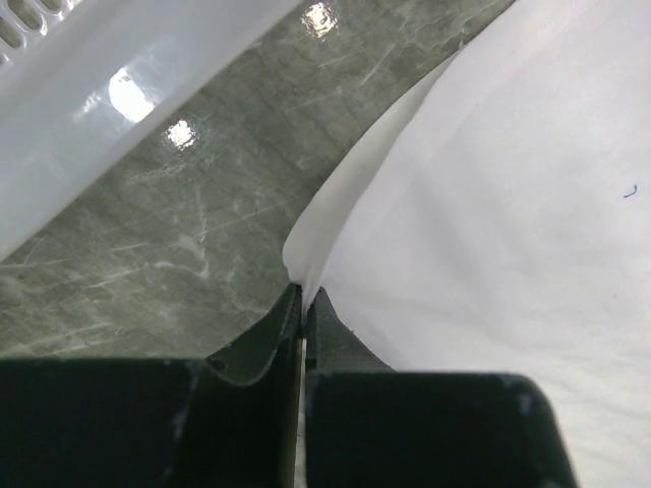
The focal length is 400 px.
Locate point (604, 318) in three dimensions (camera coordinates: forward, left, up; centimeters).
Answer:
(23.0, -16.4, -4.2)

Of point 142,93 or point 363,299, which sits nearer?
point 142,93

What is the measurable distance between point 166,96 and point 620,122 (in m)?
0.196

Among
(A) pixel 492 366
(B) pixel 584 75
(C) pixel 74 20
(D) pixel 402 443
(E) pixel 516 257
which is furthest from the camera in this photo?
(A) pixel 492 366

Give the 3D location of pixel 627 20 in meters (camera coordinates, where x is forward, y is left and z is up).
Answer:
(0.158, -0.121, 0.090)

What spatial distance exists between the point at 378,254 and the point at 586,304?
13.0 centimetres

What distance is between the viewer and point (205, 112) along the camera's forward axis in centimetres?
15.7

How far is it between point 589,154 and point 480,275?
7.5cm

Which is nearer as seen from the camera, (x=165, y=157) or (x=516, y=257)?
(x=165, y=157)

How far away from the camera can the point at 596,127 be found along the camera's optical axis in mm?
177

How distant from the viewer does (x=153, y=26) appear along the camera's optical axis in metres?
0.142

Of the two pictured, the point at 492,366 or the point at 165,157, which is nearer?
the point at 165,157

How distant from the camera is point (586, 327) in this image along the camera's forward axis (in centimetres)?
23.2

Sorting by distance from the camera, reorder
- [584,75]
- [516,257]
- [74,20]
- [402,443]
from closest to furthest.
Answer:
[402,443], [74,20], [584,75], [516,257]

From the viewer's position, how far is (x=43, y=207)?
6.48 inches

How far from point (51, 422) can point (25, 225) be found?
174 mm

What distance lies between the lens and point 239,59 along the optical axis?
0.151 meters

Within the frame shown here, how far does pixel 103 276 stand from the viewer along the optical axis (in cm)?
18.2

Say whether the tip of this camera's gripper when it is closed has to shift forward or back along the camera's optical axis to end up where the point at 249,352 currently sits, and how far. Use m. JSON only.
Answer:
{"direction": "back", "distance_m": 0.066}

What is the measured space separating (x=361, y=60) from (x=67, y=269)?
15.7 centimetres

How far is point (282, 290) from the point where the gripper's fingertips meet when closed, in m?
0.050

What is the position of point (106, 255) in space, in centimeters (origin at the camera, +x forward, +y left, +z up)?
(17.8, 9.8, -0.4)

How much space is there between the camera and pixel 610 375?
0.835ft

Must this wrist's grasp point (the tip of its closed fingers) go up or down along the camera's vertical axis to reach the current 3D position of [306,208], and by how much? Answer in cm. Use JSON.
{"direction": "up", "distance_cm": 3.5}

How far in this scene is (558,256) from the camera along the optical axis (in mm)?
208

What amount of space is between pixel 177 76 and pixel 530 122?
14.8 centimetres

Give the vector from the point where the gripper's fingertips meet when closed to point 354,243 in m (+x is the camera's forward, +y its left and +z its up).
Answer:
(0.040, -0.020, 0.019)
